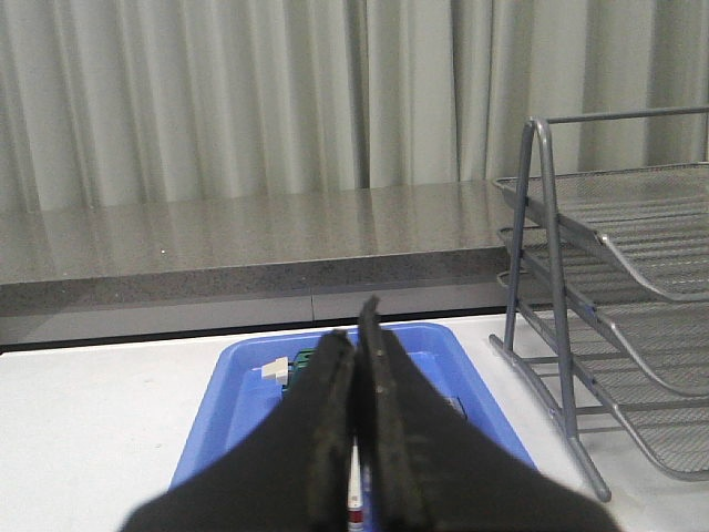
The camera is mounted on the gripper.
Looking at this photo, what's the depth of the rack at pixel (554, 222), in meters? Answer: 0.444 meters
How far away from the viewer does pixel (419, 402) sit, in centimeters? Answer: 8.5 centimeters
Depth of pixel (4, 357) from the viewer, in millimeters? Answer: 720 millimeters
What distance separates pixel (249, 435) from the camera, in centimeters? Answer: 7.9 centimeters
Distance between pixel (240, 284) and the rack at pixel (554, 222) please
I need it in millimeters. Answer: 431 millimeters
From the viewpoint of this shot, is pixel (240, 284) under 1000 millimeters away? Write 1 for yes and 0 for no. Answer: 1
